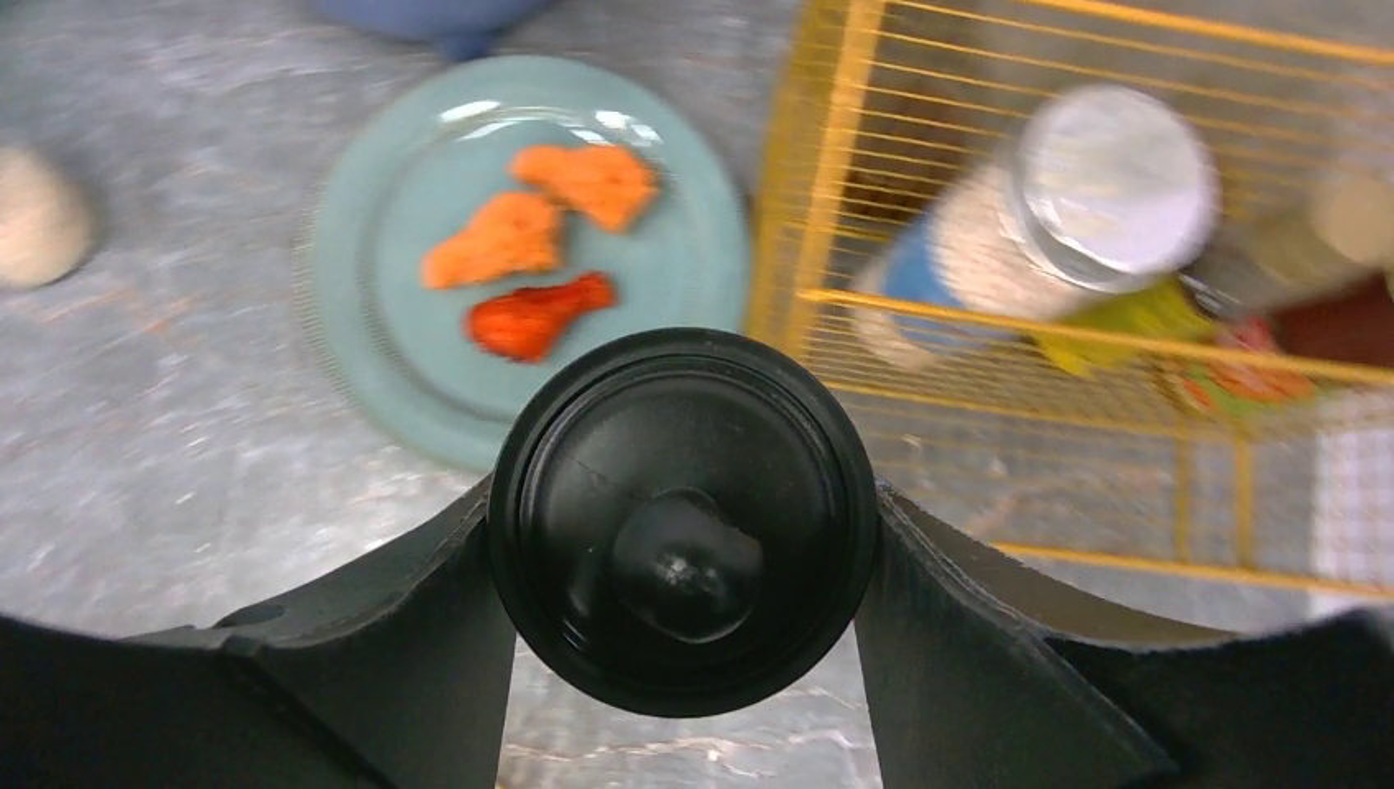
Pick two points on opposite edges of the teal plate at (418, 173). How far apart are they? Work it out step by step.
Actual size ≈ 21.5 cm
Edge pixels: (321, 351), (700, 140)
Size in pixels = sqrt((700 - 321)^2 + (351 - 140)^2) = 434 px
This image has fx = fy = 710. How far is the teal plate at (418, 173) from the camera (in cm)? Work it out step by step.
Depth = focal length * actual size / size in pixels = 710 * 21.5 / 434 = 35.2 cm
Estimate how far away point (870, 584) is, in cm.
11.7
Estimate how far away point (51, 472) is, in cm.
33.7
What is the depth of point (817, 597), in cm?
11.2
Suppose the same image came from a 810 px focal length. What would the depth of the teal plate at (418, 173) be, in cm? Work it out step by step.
Depth = focal length * actual size / size in pixels = 810 * 21.5 / 434 = 40.1 cm
